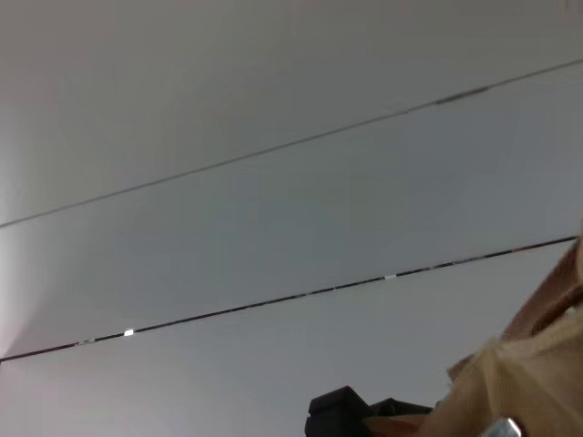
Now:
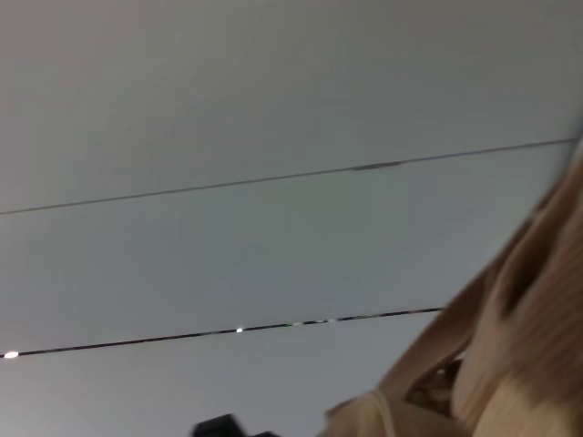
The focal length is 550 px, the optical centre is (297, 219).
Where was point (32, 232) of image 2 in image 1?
[121, 215]
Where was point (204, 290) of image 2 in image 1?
[292, 253]
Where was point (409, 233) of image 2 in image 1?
[502, 165]
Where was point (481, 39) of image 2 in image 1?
out of view
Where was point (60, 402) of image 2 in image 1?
[173, 374]
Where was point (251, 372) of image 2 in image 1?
[351, 329]
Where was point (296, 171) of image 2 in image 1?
[370, 115]
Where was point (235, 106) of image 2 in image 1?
[297, 54]
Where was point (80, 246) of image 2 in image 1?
[167, 223]
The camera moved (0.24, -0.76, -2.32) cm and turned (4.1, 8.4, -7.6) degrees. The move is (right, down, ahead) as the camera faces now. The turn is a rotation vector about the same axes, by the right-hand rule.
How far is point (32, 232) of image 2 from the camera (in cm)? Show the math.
In image 1: (121, 215)
Lens distortion: small
Without the rotation = (121, 215) rotated by (-4.1, -8.4, 7.6) degrees = (27, 225)
Disparity in y = 225 − 232 = -7 px, too small to triangulate
Depth ≈ 63.3 cm
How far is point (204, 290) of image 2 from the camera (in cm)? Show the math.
In image 1: (292, 253)
Lens distortion: small
Without the rotation = (292, 253) rotated by (-4.1, -8.4, 7.6) degrees = (203, 287)
Disparity in y = 287 − 290 = -3 px, too small to triangulate
Depth ≈ 77.9 cm
